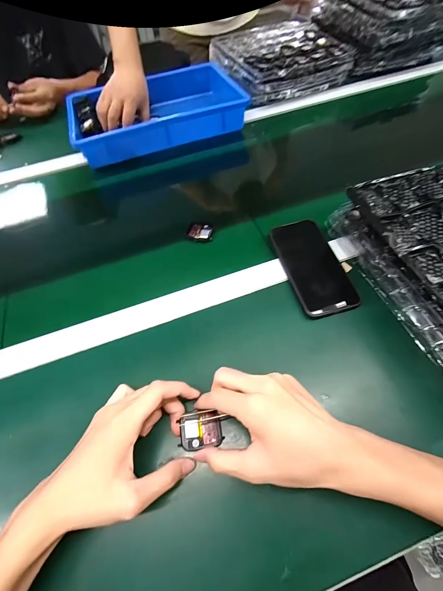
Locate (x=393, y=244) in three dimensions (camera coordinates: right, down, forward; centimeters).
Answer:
(20.1, -5.9, 31.8)

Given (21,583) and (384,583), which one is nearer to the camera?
(21,583)

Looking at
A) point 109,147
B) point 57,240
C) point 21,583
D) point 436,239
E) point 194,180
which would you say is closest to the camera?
point 21,583

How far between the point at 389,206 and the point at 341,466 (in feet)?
1.01

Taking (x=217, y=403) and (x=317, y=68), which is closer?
(x=217, y=403)

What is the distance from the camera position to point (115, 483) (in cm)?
23.7

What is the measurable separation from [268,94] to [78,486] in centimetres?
79.2

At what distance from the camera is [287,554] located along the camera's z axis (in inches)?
9.67

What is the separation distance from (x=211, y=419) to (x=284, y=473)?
93 mm

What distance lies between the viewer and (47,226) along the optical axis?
54.92 inches

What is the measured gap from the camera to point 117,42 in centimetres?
54.9

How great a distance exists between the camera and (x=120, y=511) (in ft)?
0.75

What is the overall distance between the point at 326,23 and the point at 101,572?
1.19 m

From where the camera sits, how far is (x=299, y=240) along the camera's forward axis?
0.39 m

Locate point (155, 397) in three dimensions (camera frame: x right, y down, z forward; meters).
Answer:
(-0.064, 0.099, 0.265)

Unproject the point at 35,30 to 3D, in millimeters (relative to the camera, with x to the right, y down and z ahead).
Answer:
(-510, -726, 745)

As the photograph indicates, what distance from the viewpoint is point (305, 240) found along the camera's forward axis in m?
0.39

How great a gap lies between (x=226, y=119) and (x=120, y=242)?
0.98 meters

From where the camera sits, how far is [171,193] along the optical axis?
126.9 centimetres

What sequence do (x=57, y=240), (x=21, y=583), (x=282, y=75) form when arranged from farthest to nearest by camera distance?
(x=57, y=240)
(x=282, y=75)
(x=21, y=583)

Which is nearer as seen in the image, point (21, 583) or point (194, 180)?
point (21, 583)

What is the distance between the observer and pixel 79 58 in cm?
85.0

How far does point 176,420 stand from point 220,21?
122.4cm
